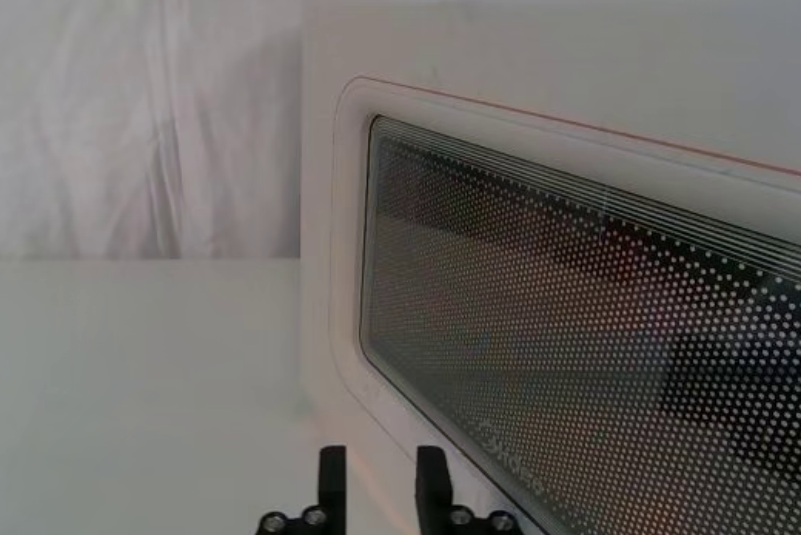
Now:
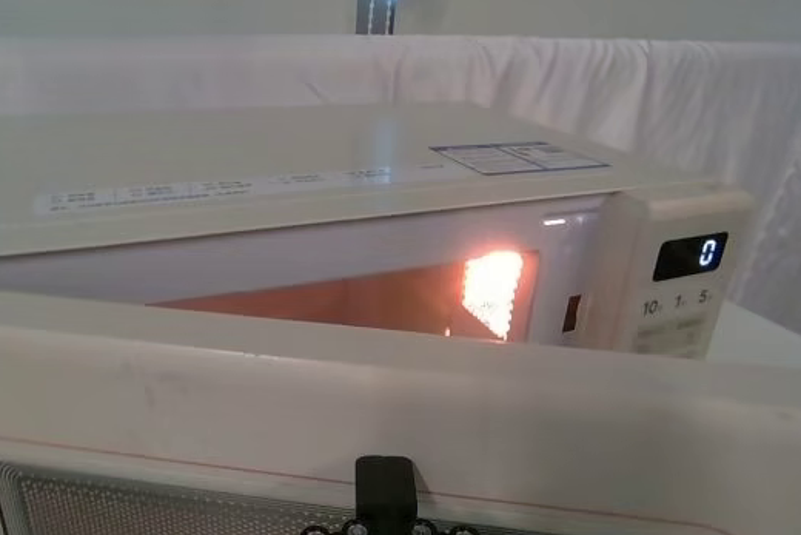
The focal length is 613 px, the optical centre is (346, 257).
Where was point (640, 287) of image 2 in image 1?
out of view
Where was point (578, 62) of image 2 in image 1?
out of view
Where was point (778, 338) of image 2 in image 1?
out of view
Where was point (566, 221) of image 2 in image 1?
out of view
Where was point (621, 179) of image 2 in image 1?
out of view
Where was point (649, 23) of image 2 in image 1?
out of view
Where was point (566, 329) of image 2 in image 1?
out of view
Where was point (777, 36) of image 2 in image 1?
out of view
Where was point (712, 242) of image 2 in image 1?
out of view
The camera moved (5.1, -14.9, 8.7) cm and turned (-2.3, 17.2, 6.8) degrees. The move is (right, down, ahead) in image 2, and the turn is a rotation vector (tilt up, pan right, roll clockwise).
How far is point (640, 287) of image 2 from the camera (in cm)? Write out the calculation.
In image 1: out of view, so can't triangulate
Depth by eye ≈ 32.5 cm
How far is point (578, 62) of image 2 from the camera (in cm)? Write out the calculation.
In image 1: out of view, so can't triangulate
Depth by eye ≈ 70.3 cm
